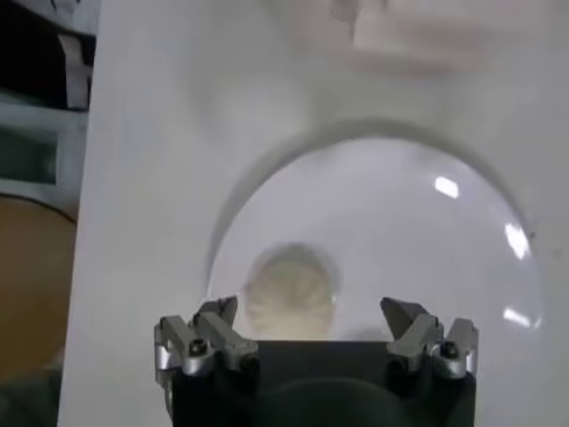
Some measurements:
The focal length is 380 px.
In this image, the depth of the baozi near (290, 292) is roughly 363 mm.
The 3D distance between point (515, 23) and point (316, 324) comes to 357 mm.
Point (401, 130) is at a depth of 368 mm.
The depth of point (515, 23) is 372 mm.
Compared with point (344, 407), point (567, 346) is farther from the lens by 257 mm.
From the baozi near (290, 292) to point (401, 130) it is 191 mm.
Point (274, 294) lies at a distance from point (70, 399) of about 219 mm.
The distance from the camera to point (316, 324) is 365 mm.
